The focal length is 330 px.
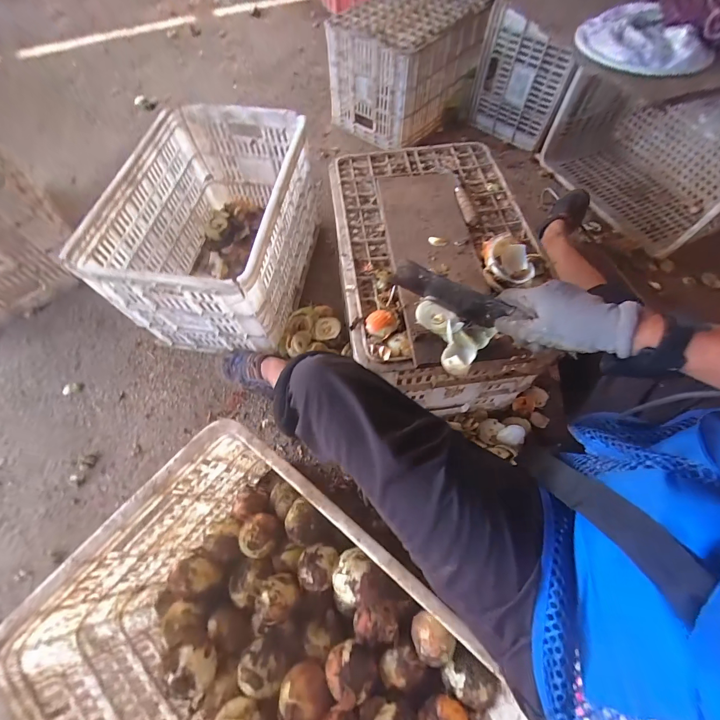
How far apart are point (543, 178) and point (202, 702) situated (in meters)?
1.391

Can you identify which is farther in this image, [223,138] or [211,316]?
[223,138]

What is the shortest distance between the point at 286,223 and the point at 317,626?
2.403ft

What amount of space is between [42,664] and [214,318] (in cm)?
51.2

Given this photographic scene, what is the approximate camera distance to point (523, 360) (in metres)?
0.518

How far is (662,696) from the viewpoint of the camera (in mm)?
216

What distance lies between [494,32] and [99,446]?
1.354 m

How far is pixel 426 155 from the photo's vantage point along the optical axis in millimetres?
658

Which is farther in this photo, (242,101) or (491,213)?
(242,101)

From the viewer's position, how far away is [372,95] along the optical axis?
107.6 centimetres

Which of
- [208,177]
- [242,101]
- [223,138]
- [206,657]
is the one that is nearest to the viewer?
[206,657]

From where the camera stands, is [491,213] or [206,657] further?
[491,213]

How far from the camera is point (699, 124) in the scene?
2.789ft

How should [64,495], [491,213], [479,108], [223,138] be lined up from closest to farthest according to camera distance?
[491,213], [64,495], [223,138], [479,108]

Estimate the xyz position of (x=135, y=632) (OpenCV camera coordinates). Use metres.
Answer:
(-0.340, 0.412, 0.503)

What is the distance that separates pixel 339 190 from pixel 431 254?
0.225m

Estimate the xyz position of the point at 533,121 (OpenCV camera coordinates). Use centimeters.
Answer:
(55.4, -76.3, 106.4)

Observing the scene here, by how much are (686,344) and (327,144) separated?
49.77 inches

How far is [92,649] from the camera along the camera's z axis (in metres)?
0.432

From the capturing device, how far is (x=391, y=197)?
584 mm

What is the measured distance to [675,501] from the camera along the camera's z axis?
0.787 feet

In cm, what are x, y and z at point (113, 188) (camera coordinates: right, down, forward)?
(-47.4, -33.1, 63.9)

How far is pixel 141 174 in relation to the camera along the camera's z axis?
2.285 feet
